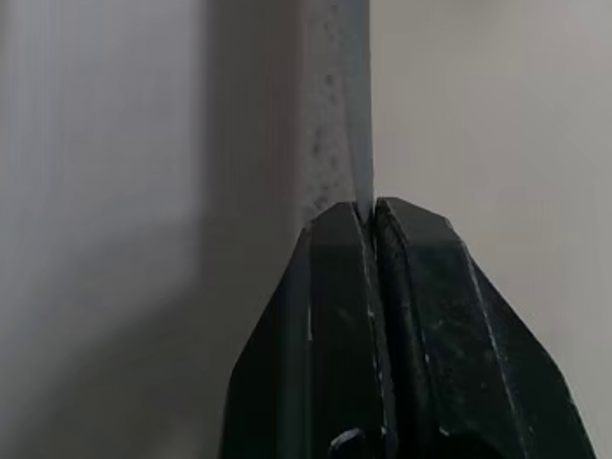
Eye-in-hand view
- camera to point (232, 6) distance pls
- The depth is 5 inches.
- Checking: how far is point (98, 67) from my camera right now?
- Roughly 5 inches from the viewpoint.
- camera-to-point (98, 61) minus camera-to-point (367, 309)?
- Estimated 2 inches.
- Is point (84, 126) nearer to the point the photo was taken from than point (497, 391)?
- no
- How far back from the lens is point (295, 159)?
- 5 inches, roughly.
